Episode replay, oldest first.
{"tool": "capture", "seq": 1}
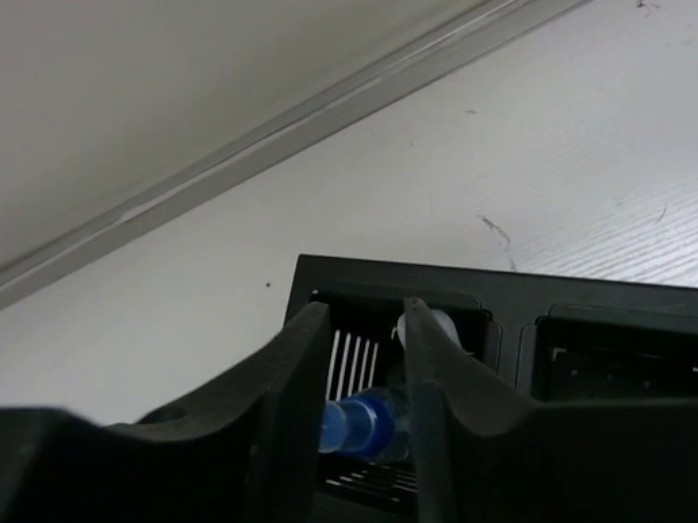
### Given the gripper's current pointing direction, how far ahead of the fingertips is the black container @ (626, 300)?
2.0 cm

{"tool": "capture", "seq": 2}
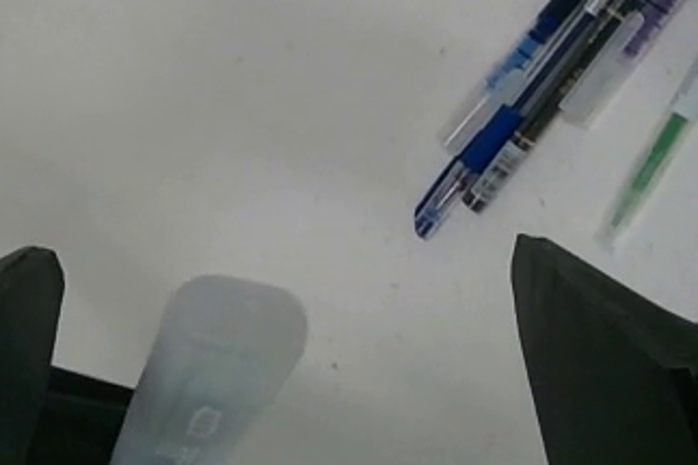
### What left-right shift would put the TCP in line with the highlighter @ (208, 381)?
Left: 1.3 cm

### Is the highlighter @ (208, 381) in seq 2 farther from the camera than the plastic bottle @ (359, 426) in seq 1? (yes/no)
No

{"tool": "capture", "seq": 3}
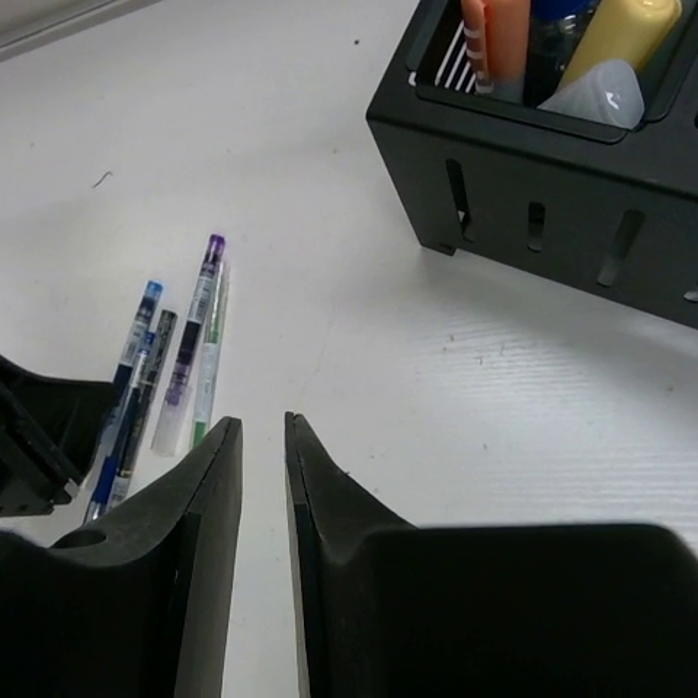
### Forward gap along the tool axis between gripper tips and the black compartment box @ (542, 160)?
7.9 cm

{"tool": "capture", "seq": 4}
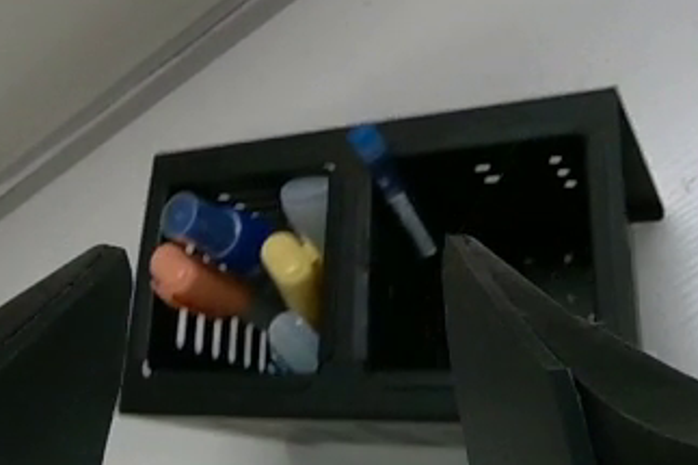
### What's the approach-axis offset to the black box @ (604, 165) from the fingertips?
8.7 cm

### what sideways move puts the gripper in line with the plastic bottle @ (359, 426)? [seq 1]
Left: 0.4 cm

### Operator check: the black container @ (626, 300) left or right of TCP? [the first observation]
Right

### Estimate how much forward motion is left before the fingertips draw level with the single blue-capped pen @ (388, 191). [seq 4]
10.2 cm

